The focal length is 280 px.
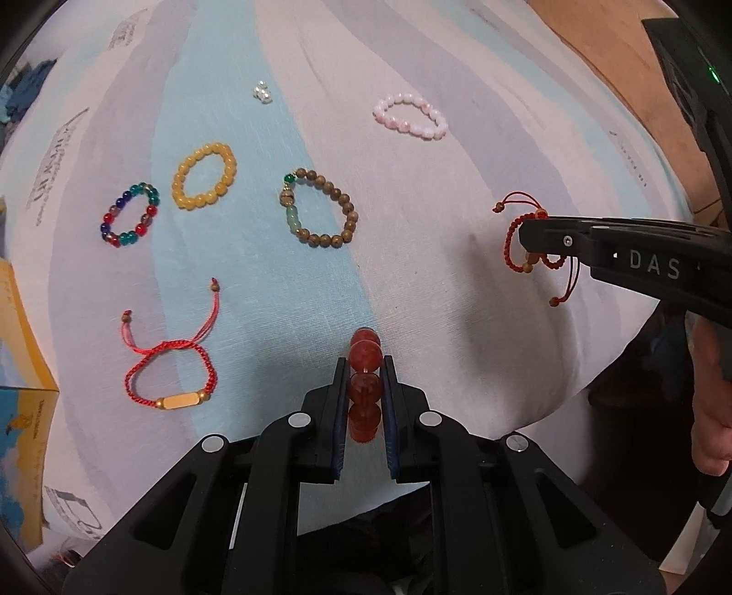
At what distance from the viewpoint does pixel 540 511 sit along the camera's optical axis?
0.125 feet

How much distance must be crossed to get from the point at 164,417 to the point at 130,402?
33mm

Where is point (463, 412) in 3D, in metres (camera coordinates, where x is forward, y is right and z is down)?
(0.188, 0.075, 0.082)

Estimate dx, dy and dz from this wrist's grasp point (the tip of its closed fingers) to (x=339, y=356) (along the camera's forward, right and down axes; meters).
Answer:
(0.051, -0.015, 0.002)

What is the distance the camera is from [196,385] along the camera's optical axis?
160mm

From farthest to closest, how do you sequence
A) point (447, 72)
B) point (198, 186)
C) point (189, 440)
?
point (447, 72), point (198, 186), point (189, 440)

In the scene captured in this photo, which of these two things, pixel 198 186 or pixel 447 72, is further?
pixel 447 72

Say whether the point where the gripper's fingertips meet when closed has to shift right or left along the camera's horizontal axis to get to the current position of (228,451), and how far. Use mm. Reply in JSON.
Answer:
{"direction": "left", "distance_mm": 36}

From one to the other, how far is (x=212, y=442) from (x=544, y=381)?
248mm

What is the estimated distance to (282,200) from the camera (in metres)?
0.193

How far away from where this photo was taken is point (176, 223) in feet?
0.595

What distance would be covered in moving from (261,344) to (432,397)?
12.3cm

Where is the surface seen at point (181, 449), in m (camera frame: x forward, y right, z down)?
(0.147, -0.127, 0.104)

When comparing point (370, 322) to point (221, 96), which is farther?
point (221, 96)

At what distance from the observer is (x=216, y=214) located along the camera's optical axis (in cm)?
18.8

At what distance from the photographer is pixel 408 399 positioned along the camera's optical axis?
88 millimetres

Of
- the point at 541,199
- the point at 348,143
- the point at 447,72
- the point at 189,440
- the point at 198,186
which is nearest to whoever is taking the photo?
the point at 189,440

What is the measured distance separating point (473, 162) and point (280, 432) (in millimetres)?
275

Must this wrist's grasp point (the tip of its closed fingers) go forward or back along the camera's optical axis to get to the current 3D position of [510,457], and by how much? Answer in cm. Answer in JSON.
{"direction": "back", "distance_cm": 7.5}

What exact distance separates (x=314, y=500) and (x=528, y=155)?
0.404 metres

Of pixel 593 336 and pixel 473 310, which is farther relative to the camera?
pixel 593 336

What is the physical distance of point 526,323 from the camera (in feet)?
0.688

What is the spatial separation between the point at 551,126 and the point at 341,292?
415mm

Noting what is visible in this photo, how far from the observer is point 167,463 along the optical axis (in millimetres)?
141

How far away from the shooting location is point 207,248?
0.182 meters

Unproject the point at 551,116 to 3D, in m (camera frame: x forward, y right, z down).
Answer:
(0.308, 0.310, -0.302)

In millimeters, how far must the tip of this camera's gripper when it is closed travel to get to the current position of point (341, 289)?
76
